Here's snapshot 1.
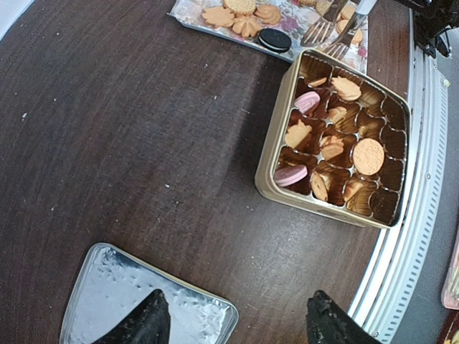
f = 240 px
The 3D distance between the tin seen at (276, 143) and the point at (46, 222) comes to 0.29 m.
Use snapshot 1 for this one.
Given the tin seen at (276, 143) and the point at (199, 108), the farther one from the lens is the point at (199, 108).
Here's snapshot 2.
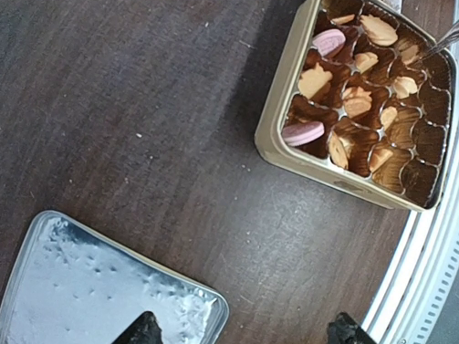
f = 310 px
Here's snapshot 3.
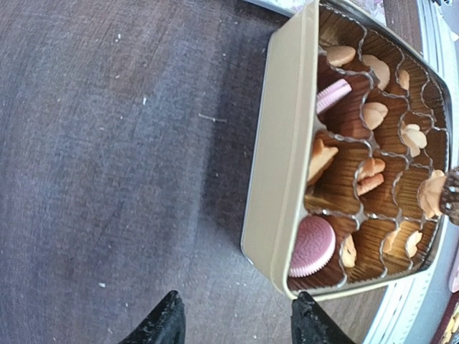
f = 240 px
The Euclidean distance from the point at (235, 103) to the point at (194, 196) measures 0.07 m.
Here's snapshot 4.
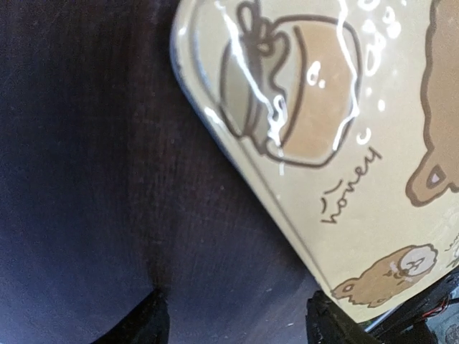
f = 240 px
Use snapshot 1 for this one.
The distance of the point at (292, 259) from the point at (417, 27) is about 0.59 m.
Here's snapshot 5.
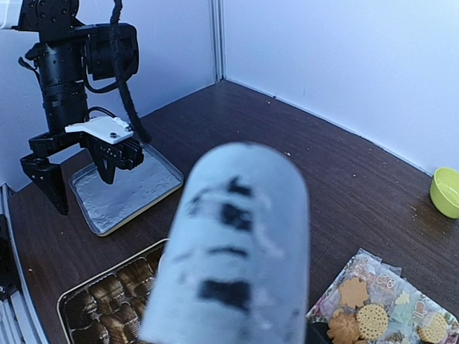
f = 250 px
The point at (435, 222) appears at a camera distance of 0.35 m.
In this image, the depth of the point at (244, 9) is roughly 0.60 m.
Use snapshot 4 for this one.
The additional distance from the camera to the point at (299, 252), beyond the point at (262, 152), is 0.02 m.
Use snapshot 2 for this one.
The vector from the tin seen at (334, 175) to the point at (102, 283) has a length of 0.22 m.
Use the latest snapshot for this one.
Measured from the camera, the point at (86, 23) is 0.44 m away.
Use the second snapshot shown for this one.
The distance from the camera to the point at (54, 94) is 0.24 m.
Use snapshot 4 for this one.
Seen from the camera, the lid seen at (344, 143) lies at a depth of 0.06 m.
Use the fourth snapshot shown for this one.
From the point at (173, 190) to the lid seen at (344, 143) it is 0.05 m.
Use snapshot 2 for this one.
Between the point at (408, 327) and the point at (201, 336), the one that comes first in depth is the point at (201, 336).
